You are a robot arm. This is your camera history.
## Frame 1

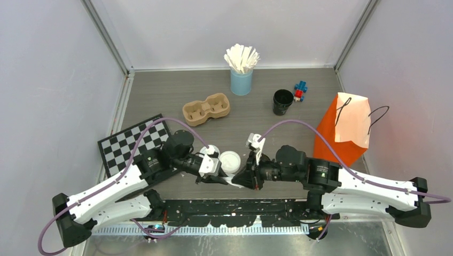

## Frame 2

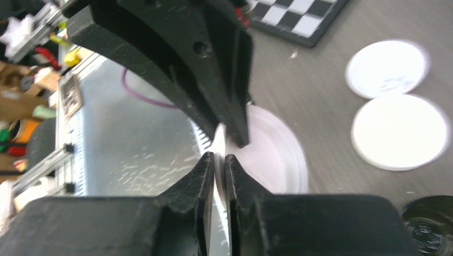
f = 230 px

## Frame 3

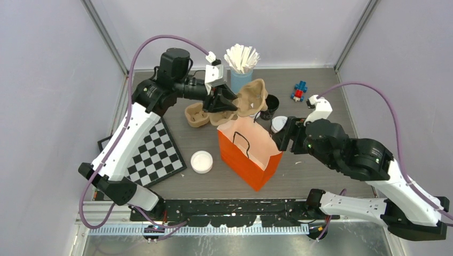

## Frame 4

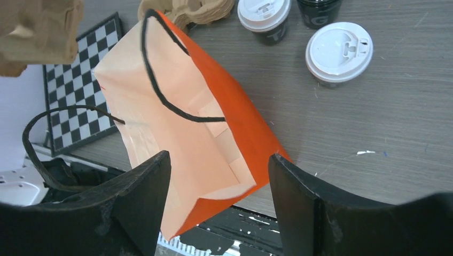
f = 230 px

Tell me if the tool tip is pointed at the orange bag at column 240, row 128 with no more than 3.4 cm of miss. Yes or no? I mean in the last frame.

No

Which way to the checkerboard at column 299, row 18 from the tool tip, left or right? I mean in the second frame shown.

Right, judging by the image.

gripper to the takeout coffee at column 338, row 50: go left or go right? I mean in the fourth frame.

Right, that's it.

